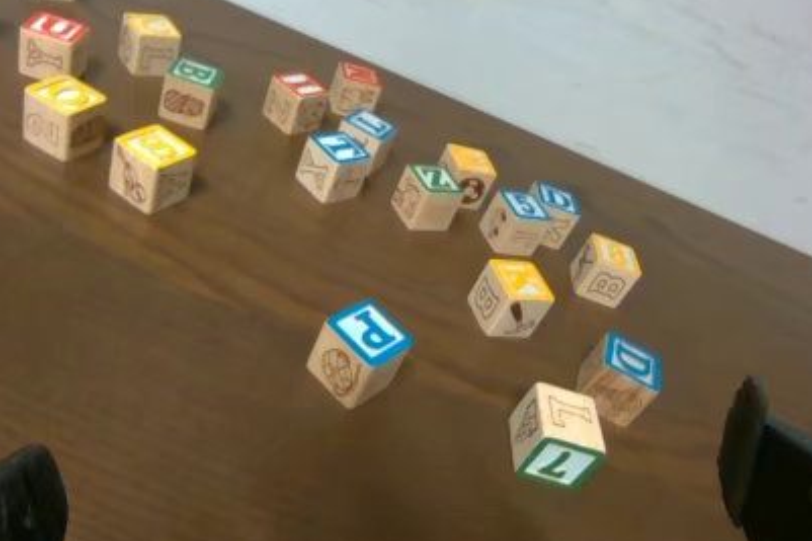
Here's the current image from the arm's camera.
Question: Lateral offset, tool tip to the yellow block seen at (154,144) (cm)?
Answer: 11.5 to the left

Question: What lateral offset separates the cube seen at (555,432) from the gripper's fingertips (cm)?
Answer: 7.3 to the right

Question: Measured only along the gripper's pointing direction, how far away from the fingertips is the cube seen at (555,432) (cm)? Number only.
Answer: 14.7

